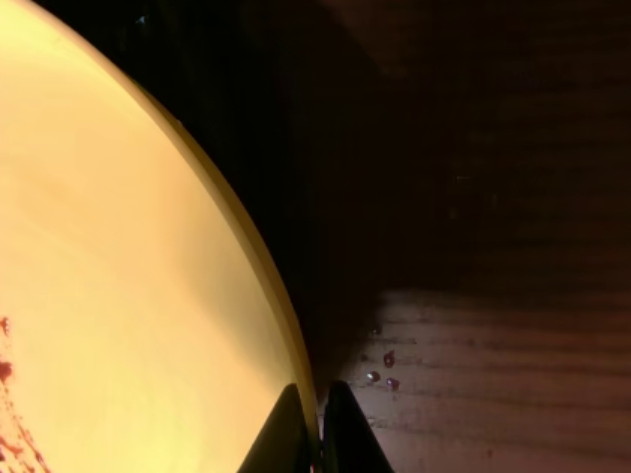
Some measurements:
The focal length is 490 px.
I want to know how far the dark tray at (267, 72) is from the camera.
About 10.7 centimetres.

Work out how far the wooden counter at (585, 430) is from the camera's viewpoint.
About 11.9 centimetres.

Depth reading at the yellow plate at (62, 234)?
About 11.0 centimetres.

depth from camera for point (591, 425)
About 11.8 centimetres.

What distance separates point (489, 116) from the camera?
About 10.2 centimetres.

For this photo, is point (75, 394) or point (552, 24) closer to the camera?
Point (552, 24).

